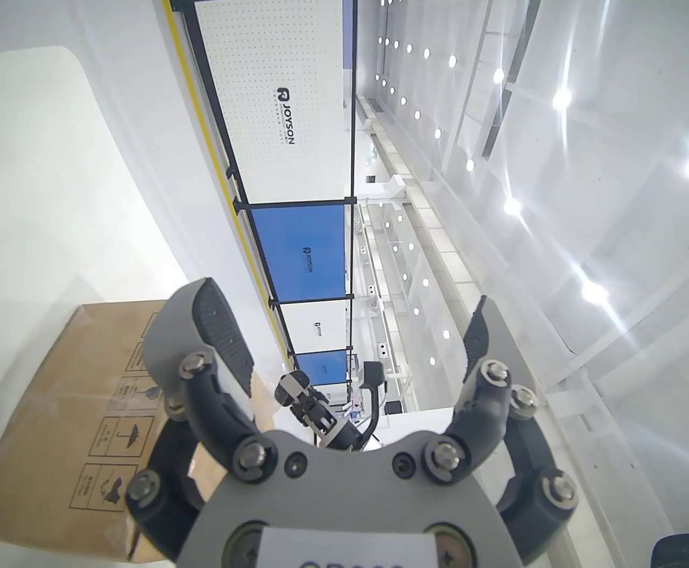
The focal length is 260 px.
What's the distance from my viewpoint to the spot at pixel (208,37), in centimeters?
161.9 cm
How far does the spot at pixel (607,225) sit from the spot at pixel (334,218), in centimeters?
430.0 cm
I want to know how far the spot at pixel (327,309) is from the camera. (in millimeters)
3733 mm
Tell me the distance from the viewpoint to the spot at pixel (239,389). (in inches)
3.5 in
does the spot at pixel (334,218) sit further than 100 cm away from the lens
yes
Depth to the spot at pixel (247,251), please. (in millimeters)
2753 mm
